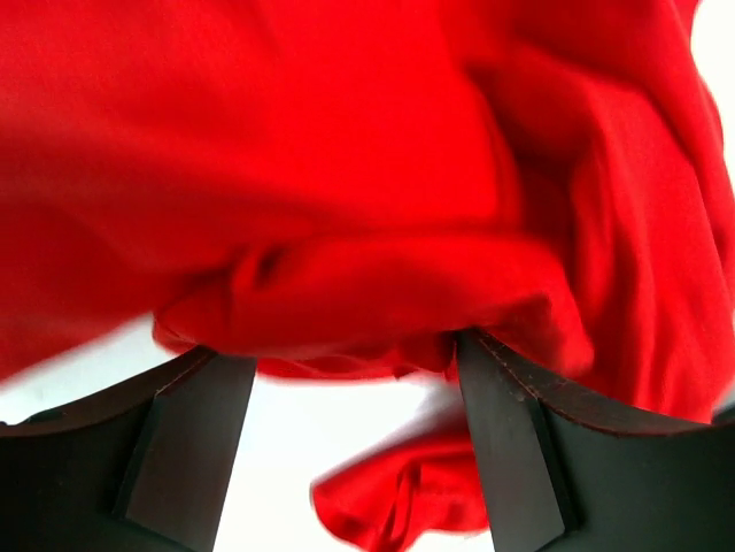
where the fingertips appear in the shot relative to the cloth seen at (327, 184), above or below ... below
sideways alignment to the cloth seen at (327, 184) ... left: 0.5 cm
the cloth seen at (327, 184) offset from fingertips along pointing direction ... 0.6 cm
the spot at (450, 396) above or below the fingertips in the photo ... below
